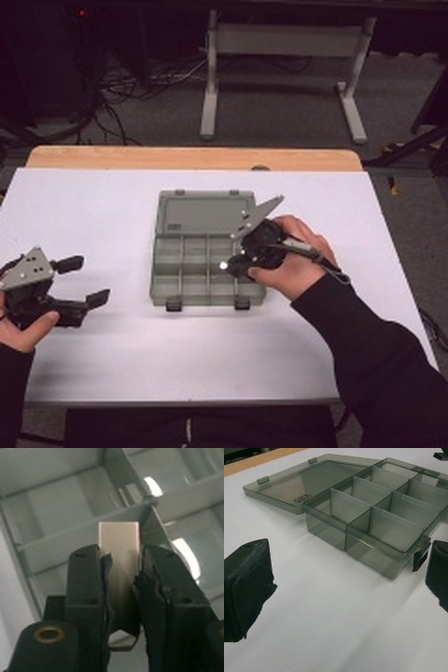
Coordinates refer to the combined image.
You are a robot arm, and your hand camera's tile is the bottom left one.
From the lens, the thin divider near x=120, y=536 is about 11.6 centimetres away.
Measured from the camera, the farther of pixel x=63, y=570 and pixel x=122, y=622 is pixel x=63, y=570.
Along the camera's viewing axis, pixel x=115, y=656 is 18.2 centimetres out.
Depth comparison of pixel x=128, y=452 and pixel x=36, y=462: the farther is pixel x=128, y=452.
The direct distance between the thin divider near x=120, y=536 and pixel x=201, y=485 works out to 7.5 centimetres.
Measured from the camera, pixel x=155, y=507 is 17.4 centimetres away.
Pixel x=201, y=485 is at a depth of 17.4 centimetres.
